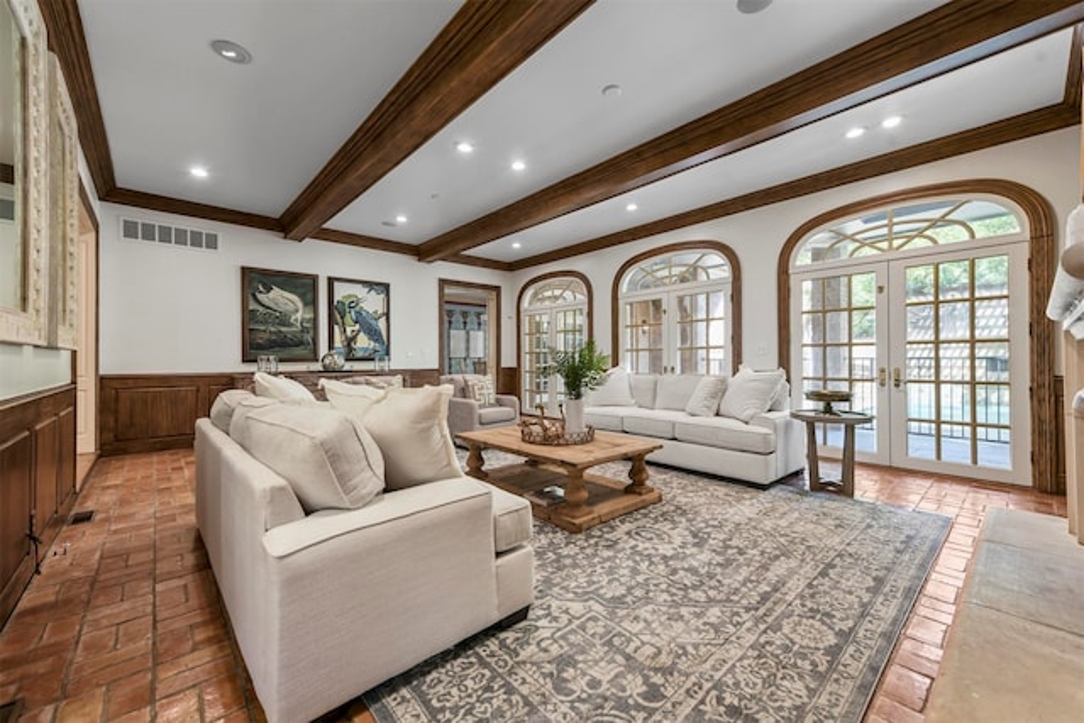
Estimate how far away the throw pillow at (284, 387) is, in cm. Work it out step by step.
Endpoints: (253, 385), (316, 399)
Real span ≈ 34.5 cm
Apparent span = √((316 − 253)² + (399 − 385)²) = 65 px
Focal length ≈ 460 px
Distance from the camera = focal length × real span / apparent span = 460 × 34.5 / 65 = 244.2 cm
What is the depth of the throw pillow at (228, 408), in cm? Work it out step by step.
Endpoints: (243, 389), (216, 428)
Real span ≈ 24.5 cm
Apparent span = √((243 − 216)² + (428 − 389)²) = 47 px
Distance from the camera = focal length × real span / apparent span = 460 × 24.5 / 47 = 239.8 cm
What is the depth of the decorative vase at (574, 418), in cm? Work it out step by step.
Endpoints: (570, 398), (574, 433)
Real span ≈ 26.9 cm
Apparent span = √((574 − 570)² + (433 − 398)²) = 35 px
Distance from the camera = focal length × real span / apparent span = 460 × 26.9 / 35 = 353.5 cm
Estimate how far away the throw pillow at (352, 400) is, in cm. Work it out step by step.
Endpoints: (319, 382), (386, 392)
Real span ≈ 29.5 cm
Apparent span = √((386 − 319)² + (392 − 382)²) = 68 px
Distance from the camera = focal length × real span / apparent span = 460 × 29.5 / 68 = 199.6 cm
